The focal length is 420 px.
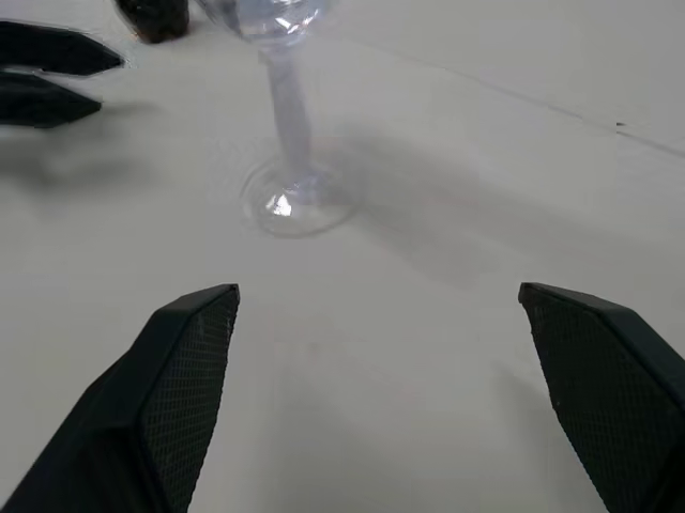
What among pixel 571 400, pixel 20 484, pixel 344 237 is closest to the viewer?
pixel 20 484

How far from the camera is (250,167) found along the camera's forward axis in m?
0.266

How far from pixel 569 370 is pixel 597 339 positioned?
0.011m

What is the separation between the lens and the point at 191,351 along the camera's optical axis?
7.2cm

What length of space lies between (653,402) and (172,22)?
0.454 meters

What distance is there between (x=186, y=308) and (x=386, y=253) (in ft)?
0.480

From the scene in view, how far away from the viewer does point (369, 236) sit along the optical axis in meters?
0.222

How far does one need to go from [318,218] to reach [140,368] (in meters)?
0.176

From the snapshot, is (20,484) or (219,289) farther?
(219,289)

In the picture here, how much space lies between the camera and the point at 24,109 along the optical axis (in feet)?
0.760

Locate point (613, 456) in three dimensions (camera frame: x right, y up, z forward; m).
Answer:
(0.045, -0.033, 0.068)

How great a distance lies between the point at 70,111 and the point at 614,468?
285 millimetres

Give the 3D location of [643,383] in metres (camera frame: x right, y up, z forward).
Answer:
(0.046, -0.019, 0.062)

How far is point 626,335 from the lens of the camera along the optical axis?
68 mm

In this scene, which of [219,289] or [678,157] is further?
[678,157]

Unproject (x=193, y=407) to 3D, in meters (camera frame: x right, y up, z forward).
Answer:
(-0.024, -0.026, 0.071)

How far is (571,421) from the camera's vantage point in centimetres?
8.0

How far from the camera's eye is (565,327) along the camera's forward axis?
8.3 centimetres

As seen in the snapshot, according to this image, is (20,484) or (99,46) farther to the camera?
(99,46)

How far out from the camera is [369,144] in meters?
0.274

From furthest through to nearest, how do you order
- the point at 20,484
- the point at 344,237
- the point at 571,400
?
the point at 344,237 → the point at 571,400 → the point at 20,484

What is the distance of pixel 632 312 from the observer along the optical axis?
74 mm
